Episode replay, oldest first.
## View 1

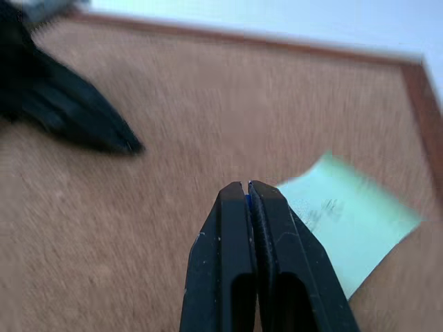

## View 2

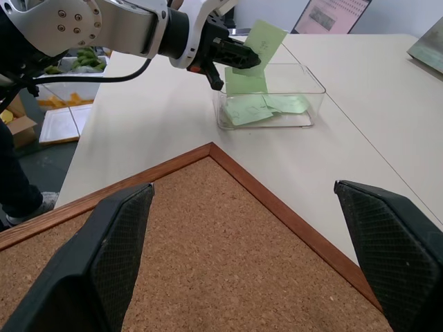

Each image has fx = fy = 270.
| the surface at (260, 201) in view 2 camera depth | 274 mm |
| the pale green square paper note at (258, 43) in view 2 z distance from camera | 349 mm |
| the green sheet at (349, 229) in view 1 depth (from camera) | 125 mm |
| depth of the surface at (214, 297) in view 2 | 200 mm |
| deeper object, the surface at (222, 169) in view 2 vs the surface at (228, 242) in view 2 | The surface at (222, 169) in view 2 |
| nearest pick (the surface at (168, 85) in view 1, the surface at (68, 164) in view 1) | The surface at (68, 164) in view 1 |
